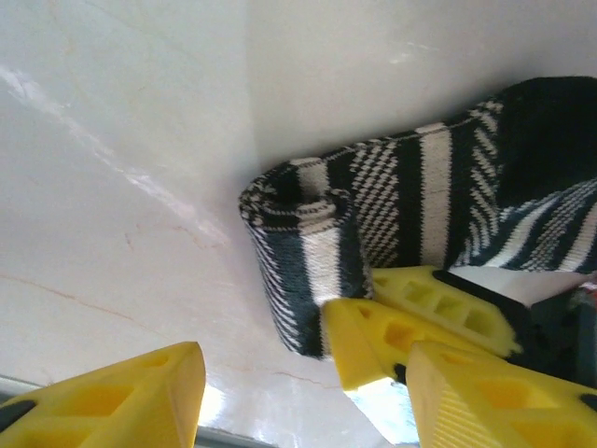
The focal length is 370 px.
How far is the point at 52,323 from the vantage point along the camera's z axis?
0.466 ft

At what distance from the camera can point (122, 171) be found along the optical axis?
113 mm

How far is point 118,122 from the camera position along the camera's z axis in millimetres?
103

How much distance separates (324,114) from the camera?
12.0cm

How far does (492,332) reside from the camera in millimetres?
128

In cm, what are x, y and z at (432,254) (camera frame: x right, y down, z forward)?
(5.7, 1.3, 15.6)

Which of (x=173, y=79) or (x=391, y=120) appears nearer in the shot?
(x=173, y=79)

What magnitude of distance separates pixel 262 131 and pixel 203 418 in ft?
0.61

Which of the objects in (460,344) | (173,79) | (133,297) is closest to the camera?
(173,79)

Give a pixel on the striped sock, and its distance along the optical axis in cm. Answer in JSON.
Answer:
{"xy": [308, 233], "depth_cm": 10.4}

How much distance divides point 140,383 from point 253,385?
155 mm

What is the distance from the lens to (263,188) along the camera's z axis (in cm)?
11.5

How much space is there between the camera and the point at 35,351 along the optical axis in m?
0.15

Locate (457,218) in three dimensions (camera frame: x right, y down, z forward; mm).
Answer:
(64, -2, 148)

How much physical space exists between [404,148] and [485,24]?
0.04 meters

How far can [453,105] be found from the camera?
0.431 ft

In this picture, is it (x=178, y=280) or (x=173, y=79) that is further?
(x=178, y=280)

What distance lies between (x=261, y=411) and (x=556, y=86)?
23.0 cm
